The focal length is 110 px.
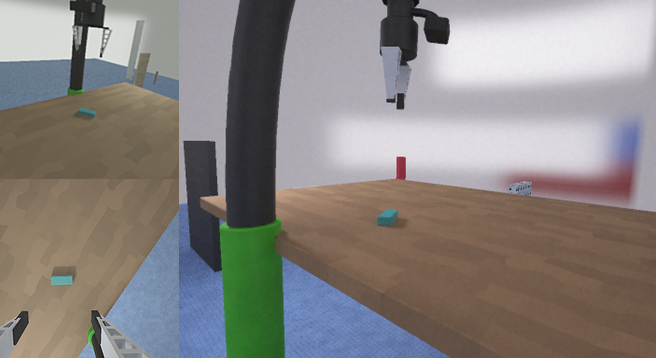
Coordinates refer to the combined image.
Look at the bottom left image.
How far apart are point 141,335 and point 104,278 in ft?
4.164

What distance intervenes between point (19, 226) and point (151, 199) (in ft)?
1.327

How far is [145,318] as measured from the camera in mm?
1304

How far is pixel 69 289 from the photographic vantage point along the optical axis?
0.363m

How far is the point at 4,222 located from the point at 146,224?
0.435 meters

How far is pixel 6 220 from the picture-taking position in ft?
0.953

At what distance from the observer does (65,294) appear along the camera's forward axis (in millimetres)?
362

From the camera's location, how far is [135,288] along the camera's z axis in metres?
1.225

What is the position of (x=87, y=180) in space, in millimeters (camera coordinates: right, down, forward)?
(-10, -253, 326)

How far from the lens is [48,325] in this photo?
0.367 metres

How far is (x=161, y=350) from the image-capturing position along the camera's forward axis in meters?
1.408

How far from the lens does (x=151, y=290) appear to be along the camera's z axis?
1.263 m

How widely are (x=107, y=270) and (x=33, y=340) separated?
356mm

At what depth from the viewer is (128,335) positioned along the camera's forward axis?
1.296 m

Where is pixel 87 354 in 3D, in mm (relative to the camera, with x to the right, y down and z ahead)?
(-37, 952, 1239)

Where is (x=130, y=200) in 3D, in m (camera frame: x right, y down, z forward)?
(0.113, -0.203, 0.360)
